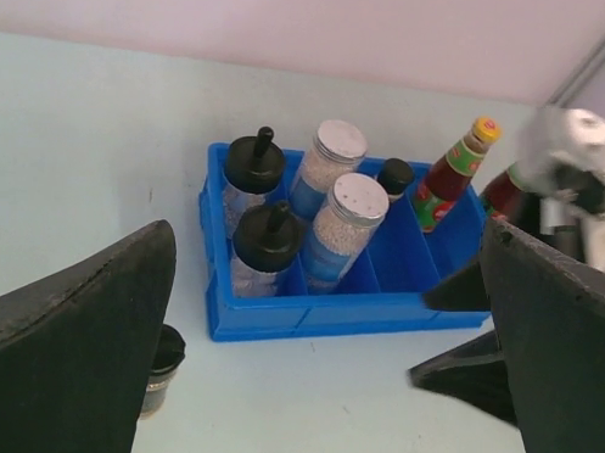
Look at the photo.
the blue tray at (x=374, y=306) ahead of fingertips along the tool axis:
145 mm.
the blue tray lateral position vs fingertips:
44 mm right.
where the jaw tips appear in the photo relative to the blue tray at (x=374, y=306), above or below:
Above.
